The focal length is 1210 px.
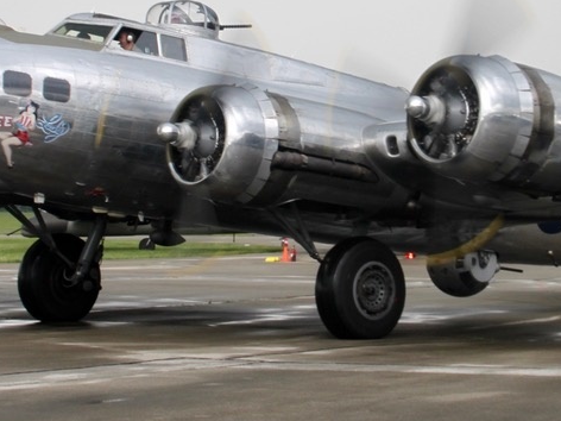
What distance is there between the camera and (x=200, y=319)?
17.7 meters

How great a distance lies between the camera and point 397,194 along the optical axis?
14.7 meters

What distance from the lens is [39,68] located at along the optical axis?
13759 mm

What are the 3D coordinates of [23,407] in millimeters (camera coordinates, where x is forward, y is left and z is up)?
(9030, 1828, -1393)

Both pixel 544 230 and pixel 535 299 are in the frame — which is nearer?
pixel 544 230

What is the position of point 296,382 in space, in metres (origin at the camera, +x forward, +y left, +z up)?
(10.31, -0.14, -1.42)

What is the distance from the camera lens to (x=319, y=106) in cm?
1434

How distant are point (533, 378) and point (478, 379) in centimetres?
50

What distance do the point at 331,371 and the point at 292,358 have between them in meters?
1.21

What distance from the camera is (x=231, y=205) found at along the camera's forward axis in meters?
14.1

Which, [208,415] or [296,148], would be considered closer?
[208,415]

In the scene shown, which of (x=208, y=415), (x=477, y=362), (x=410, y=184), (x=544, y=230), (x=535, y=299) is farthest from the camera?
(x=535, y=299)

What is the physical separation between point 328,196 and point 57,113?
3198 millimetres

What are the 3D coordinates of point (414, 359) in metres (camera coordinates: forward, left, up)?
(12.19, -1.34, -1.48)

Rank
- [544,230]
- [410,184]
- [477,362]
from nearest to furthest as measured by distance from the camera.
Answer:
[477,362]
[410,184]
[544,230]

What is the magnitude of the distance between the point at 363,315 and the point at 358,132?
7.04 feet

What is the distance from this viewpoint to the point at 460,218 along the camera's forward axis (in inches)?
617

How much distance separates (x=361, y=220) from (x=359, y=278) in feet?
4.07

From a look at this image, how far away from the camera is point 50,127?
539 inches

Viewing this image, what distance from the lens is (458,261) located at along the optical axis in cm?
1709

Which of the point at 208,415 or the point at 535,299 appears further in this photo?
the point at 535,299

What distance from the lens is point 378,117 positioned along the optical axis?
15204mm

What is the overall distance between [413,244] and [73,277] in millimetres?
4567
